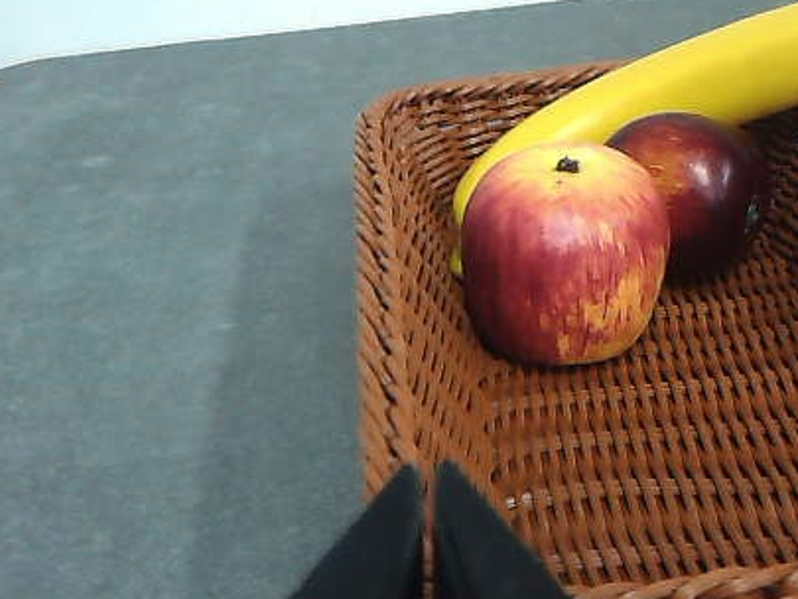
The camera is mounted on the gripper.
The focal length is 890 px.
Input: To slide the banana away from the centre of the photo, which side of it should you push on, left or right?
Output: left
Input: A card covers exactly one half of the image, left or right. Which half must it be if the red apple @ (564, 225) is showing?
Output: left
Input: Suppose a toss meant for the banana hit the red apple instead. Did it go wide to the left or right of the target, as seen by the camera?
Output: left
